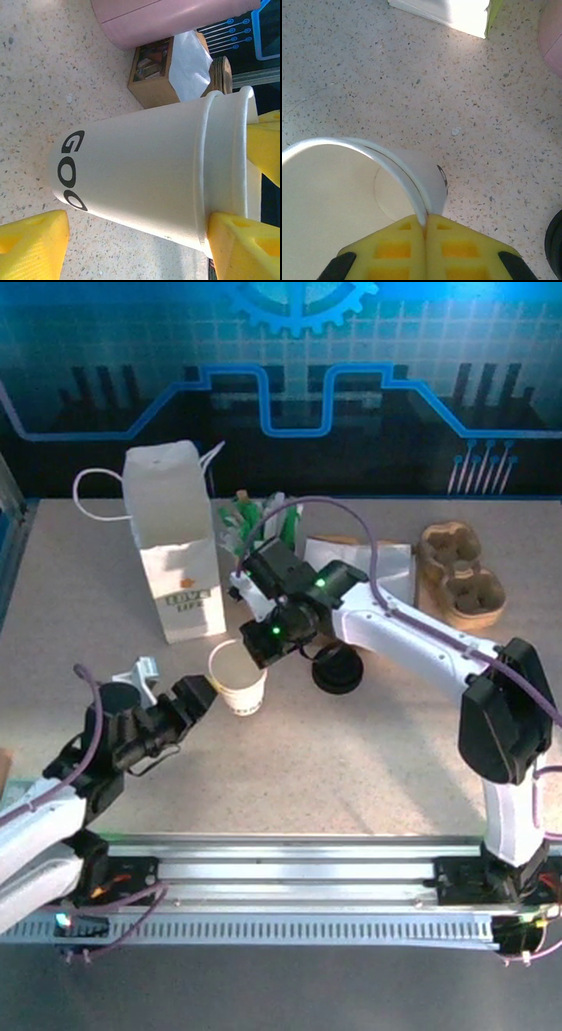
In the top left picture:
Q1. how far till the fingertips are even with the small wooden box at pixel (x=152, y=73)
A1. 222 millimeters ahead.

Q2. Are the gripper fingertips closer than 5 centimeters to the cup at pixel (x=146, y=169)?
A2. Yes

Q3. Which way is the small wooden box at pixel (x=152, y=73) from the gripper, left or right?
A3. Right, no doubt.

